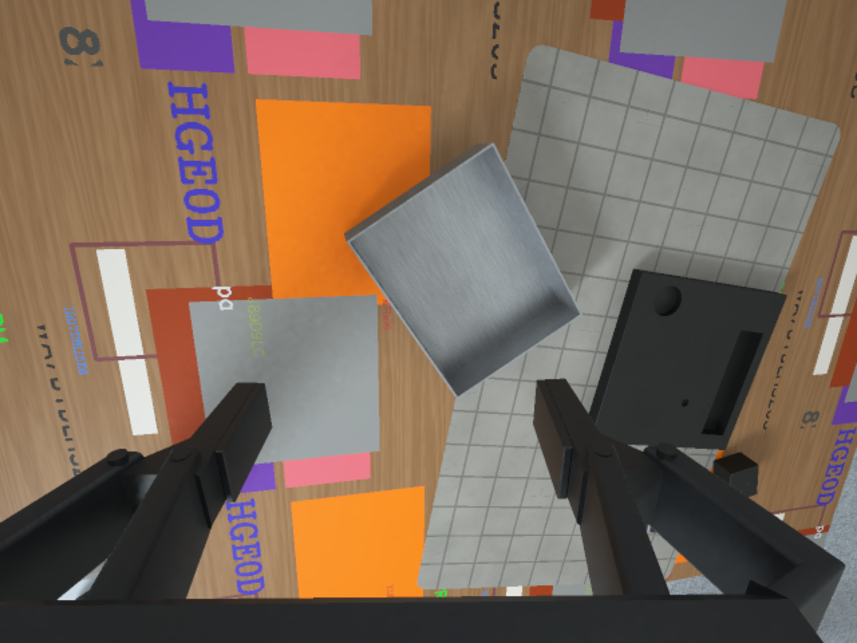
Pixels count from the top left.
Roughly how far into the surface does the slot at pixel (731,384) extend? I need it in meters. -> 0.013 metres
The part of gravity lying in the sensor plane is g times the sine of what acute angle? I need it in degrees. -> 22°
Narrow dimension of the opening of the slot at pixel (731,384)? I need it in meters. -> 0.033 metres
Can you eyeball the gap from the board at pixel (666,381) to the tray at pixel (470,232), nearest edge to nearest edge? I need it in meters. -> 0.073 metres
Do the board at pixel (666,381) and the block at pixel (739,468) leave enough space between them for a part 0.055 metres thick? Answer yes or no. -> No
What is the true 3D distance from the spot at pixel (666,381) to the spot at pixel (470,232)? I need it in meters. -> 0.292 metres
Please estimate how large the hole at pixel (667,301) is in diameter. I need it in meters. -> 0.034 metres
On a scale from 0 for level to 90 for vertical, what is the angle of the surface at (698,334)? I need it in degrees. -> 0°
